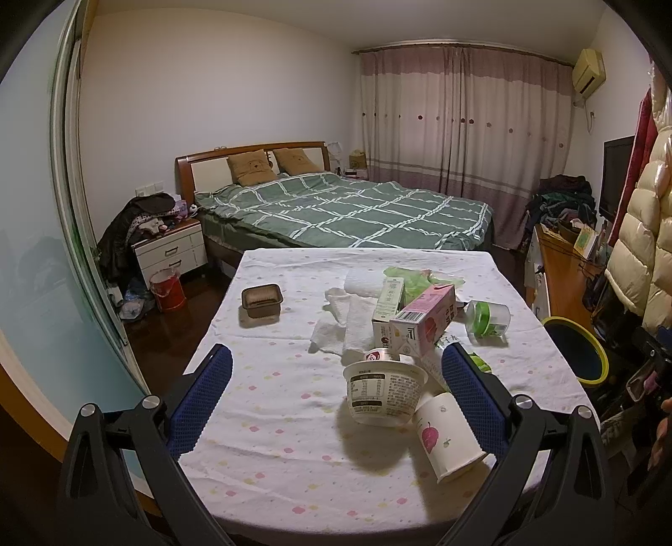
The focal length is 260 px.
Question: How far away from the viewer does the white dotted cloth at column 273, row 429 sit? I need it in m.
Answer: roughly 0.256 meters

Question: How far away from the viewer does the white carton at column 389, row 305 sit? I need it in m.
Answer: roughly 0.352 meters

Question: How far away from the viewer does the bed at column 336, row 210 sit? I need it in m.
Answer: roughly 1.712 meters

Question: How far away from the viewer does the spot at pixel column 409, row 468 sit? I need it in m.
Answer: roughly 0.209 meters

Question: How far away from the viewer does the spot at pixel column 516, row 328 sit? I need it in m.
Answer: roughly 0.392 meters

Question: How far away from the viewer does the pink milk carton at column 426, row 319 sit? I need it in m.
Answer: roughly 0.289 meters

